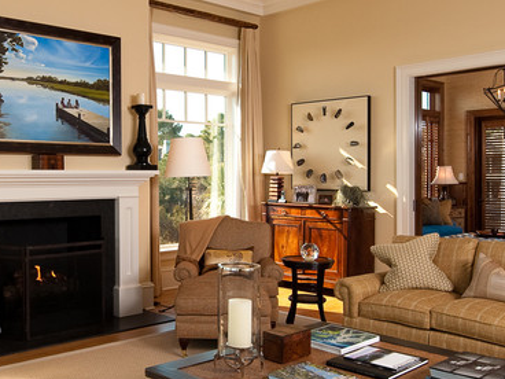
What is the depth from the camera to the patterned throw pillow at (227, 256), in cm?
481.6
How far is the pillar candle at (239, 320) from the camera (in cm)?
256.8
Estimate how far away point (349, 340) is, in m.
3.00
